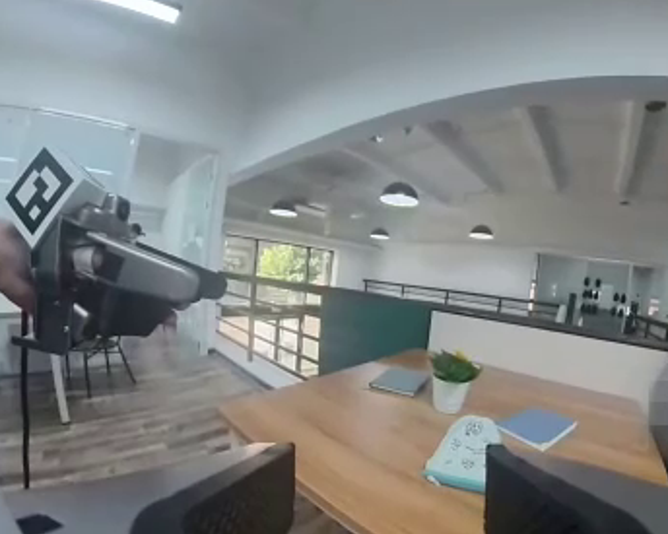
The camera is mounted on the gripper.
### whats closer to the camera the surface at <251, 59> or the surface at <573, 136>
surface at <251, 59>

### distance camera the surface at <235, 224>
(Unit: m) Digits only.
5.47

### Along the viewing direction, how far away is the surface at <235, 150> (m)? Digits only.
3.47

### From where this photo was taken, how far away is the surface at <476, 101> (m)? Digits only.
1.43

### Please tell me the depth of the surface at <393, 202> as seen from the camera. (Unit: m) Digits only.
3.79

